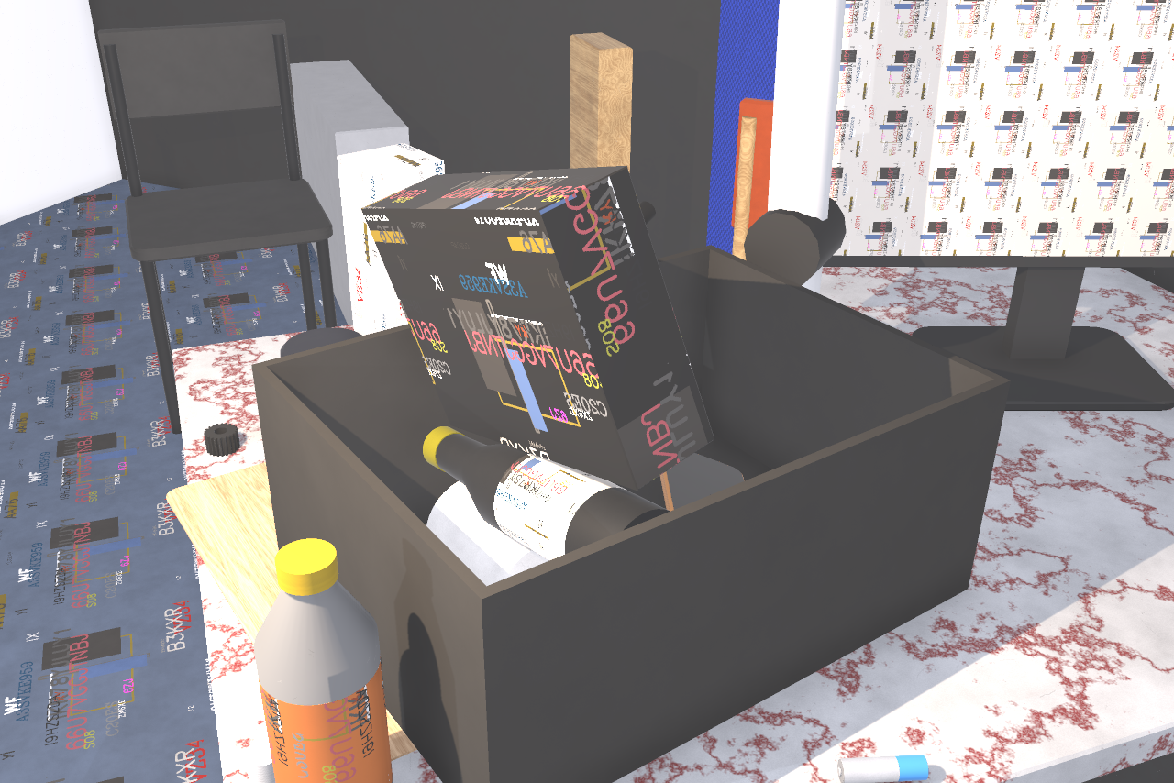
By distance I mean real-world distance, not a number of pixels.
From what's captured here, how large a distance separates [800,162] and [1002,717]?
44.2cm

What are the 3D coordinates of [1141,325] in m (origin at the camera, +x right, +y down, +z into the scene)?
(0.600, -0.071, 1.238)

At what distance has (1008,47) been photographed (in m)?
0.988

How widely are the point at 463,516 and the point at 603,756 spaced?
0.206 metres

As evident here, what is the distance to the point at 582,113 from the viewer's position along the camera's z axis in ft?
7.933

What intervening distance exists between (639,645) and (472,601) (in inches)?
4.69

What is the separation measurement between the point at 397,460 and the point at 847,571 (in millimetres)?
337

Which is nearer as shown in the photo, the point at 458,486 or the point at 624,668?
the point at 624,668

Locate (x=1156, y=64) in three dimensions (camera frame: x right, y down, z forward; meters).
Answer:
(0.496, -0.285, 0.996)

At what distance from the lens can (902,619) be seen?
0.789 meters

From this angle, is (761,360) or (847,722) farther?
(761,360)

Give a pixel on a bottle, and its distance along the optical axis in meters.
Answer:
(537, 494), 0.693 meters

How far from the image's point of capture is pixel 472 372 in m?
0.733

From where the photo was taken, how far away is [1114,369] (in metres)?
1.121

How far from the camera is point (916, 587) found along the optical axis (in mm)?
782

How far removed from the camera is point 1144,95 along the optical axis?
100.9 cm

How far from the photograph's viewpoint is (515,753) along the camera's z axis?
1.975ft

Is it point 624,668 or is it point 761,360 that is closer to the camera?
point 624,668
